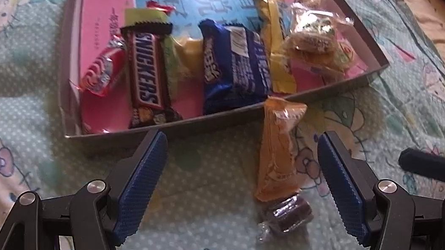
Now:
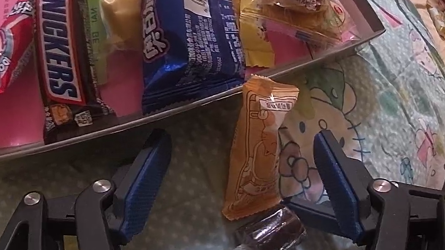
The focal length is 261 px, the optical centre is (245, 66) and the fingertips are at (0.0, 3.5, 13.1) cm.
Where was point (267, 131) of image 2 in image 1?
[281, 133]
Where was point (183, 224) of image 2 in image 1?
[220, 197]
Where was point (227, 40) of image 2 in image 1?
[260, 72]
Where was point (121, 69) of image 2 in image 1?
[188, 87]
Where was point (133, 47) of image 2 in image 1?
[196, 74]
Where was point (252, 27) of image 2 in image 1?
[279, 64]
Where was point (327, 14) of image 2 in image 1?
[335, 54]
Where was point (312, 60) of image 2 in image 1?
[321, 87]
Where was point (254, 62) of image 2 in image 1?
[280, 89]
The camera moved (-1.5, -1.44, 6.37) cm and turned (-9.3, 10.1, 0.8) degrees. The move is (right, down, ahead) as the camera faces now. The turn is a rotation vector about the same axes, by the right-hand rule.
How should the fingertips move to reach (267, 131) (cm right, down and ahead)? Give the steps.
Match in image 1: (281, 133)
Lens distortion: small
Corrected for the turn = (281, 133) rotated by (9.3, -10.1, -0.8) degrees = (235, 89)
Disparity in y = 89 - 131 = -42 px
Pixels from centre = 89 - 66 = 23 px
Depth = (focal length * move down - pixels from centre * move ahead) / disparity = (261 * (-1.44) - 23 * 6.37) / (-42) = (-375.84 - 146.51) / (-42) = -522.35 / (-42) = 12.4 cm
Right of the camera = (x - centre x) * depth / focal length = (267 - 245) * 12.4 / 261 = 1.0 cm
Down from the camera = (y - centre y) * depth / focal length = (131 - 66) * 12.4 / 261 = 3.1 cm
Offset = (right, down, depth) - fingertips = (1.0, 3.1, 12.4) - (0.0, 3.5, 13.1) = (1.0, -0.4, -0.7) cm
Is that point where the fingertips would close? yes
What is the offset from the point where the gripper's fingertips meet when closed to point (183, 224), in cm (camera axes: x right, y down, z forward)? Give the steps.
Match in image 1: (220, 197)
Lens distortion: too large to triangulate
Depth by eye: about 11.1 cm
Right of the camera: about -3.1 cm
Down from the camera: about 7.9 cm
Offset = (right, down, depth) - fingertips = (-3.1, 7.9, 11.1) - (0.0, 3.5, 13.1) = (-3.1, 4.4, -2.0) cm
Is that point where the fingertips would close? no
